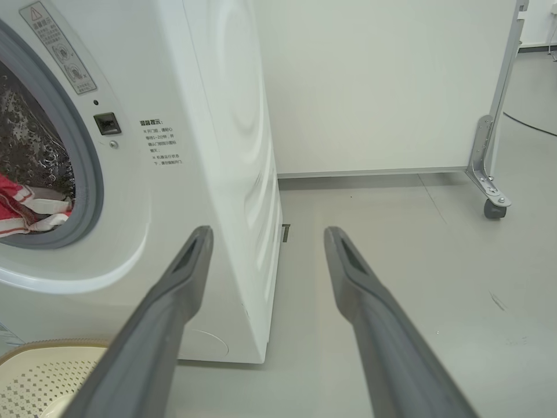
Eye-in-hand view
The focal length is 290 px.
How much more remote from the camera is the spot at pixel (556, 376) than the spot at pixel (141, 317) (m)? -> ~0.398 m.
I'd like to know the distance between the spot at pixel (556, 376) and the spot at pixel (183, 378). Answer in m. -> ~0.645 m.
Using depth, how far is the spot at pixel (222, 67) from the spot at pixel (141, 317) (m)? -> ~0.346 m.
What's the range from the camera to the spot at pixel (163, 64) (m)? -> ~0.233 m.
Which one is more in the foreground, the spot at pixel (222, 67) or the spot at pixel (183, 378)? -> The spot at pixel (222, 67).
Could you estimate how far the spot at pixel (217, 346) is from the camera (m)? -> ~0.467 m.
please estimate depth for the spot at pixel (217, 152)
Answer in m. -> ~0.318 m.
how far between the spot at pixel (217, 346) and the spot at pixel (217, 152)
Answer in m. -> ~0.335 m.
